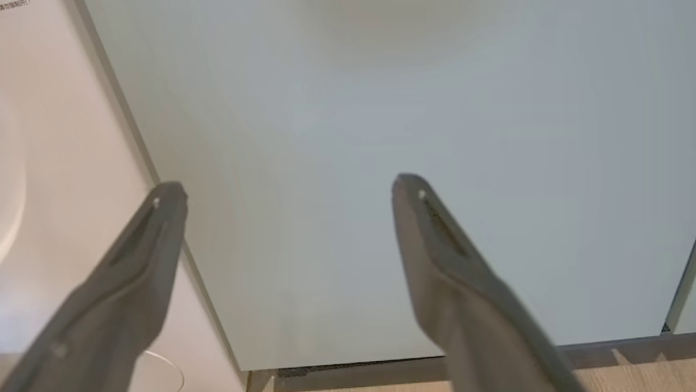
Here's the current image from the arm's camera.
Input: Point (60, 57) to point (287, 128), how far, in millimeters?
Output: Approx. 158 mm
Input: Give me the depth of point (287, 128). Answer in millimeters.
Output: Approx. 348 mm
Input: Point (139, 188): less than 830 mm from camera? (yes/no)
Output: Yes
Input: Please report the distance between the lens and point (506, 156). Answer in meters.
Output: Approx. 0.380 m
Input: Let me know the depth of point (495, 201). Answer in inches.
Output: Approx. 16.1 in
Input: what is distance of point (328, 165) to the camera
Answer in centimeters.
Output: Approx. 37.4 cm
